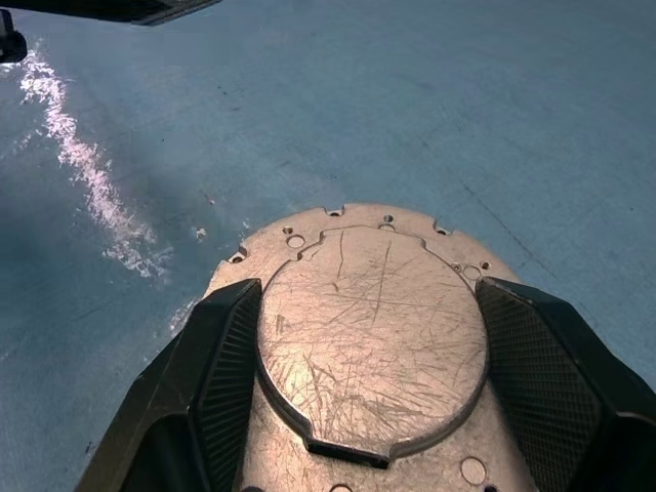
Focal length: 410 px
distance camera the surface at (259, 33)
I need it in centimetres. It's about 27.9 centimetres away.
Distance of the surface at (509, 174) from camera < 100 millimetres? Nope.
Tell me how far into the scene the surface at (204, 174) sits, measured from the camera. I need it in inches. The surface at (204, 174) sits about 7.8 inches away.
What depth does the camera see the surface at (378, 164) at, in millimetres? I'd say 202 millimetres.
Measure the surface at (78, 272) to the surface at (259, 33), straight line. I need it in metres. About 0.205 metres.
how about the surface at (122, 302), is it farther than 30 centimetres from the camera Nope.
